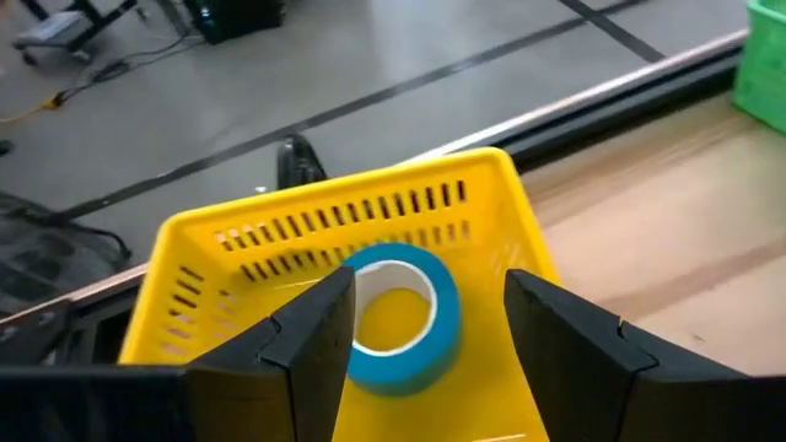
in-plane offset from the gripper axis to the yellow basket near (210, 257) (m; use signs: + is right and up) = (-0.10, -0.03)
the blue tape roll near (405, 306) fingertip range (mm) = 85
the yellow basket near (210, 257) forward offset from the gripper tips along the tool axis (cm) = 8
